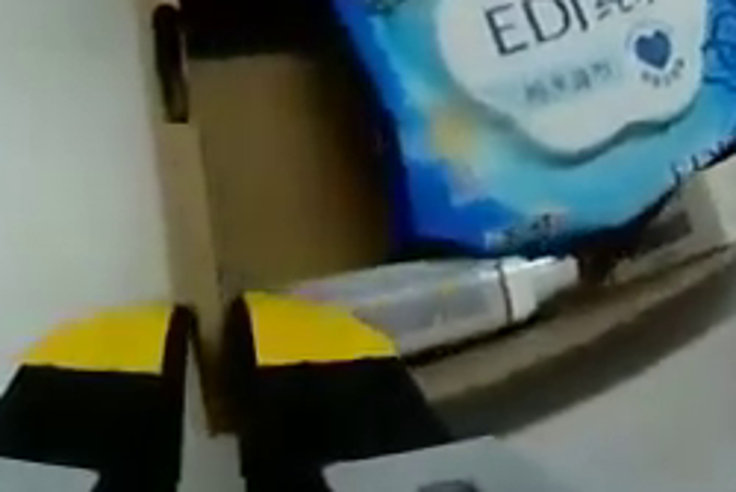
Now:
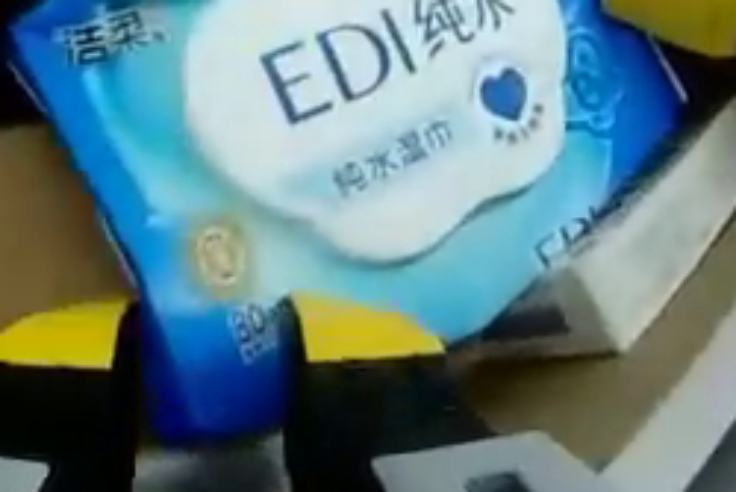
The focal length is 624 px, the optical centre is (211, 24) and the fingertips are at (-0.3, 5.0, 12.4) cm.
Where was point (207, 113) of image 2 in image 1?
[447, 43]
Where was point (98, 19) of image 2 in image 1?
out of view
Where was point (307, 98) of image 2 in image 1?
[512, 39]
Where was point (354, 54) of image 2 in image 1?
[546, 13]
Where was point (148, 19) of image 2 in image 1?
out of view
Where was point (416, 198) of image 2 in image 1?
[582, 115]
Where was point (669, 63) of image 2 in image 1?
out of view
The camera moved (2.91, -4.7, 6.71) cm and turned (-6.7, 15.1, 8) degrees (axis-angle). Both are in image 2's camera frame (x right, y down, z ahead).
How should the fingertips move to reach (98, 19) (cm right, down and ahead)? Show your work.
In image 1: out of view, so can't triangulate
Depth ≈ 13.5 cm
Right of the camera = (x − centre x) × depth ÷ focal length = (98 − 211) × 13.5 ÷ 624 = -2.4 cm
Down from the camera = (y − centre y) × depth ÷ focal length = (19 − 24) × 13.5 ÷ 624 = -0.1 cm
Offset = (right, down, depth) − fingertips = (-2.4, -0.1, 13.5) − (-0.3, 5.0, 12.4) = (-2.1, -5.1, 1.1) cm
If I closed now, would that point be between the fingertips? no
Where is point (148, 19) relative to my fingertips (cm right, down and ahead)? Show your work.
In image 1: out of view, so can't triangulate
Depth ≈ 13.8 cm
Right of the camera = (x − centre x) × depth ÷ focal length = (148 − 211) × 13.8 ÷ 624 = -1.4 cm
Down from the camera = (y − centre y) × depth ÷ focal length = (19 − 24) × 13.8 ÷ 624 = -0.1 cm
Offset = (right, down, depth) − fingertips = (-1.4, -0.1, 13.8) − (-0.3, 5.0, 12.4) = (-1.1, -5.1, 1.4) cm
If I closed now, would that point be between the fingertips? no
